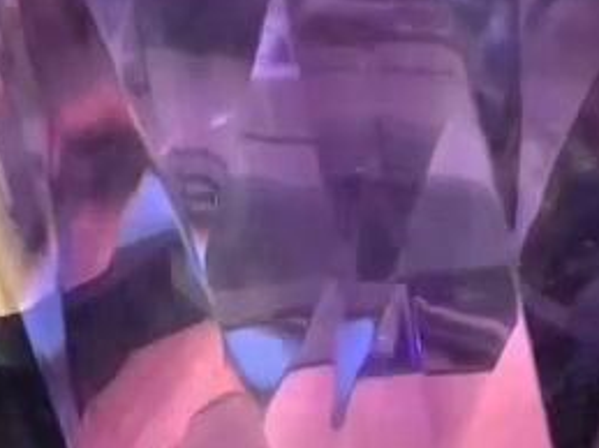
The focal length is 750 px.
**The surface at <47, 252> is how far from the camera? In mm, please. A rough figure will do.**
The camera is 67 millimetres from the surface at <47, 252>.

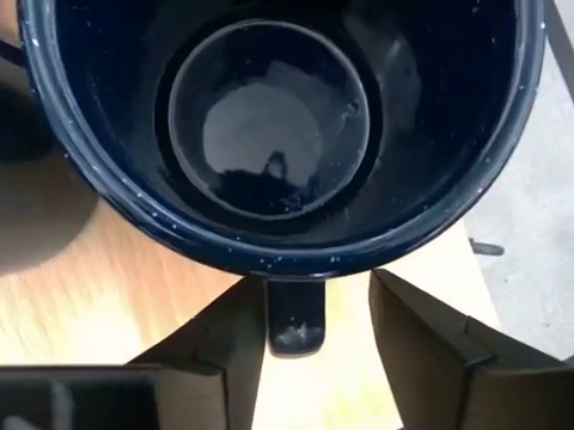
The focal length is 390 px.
**The surface at <547, 253> is how far from the camera? In mm, please. A rough figure will do.**
The camera is 1142 millimetres from the surface at <547, 253>.

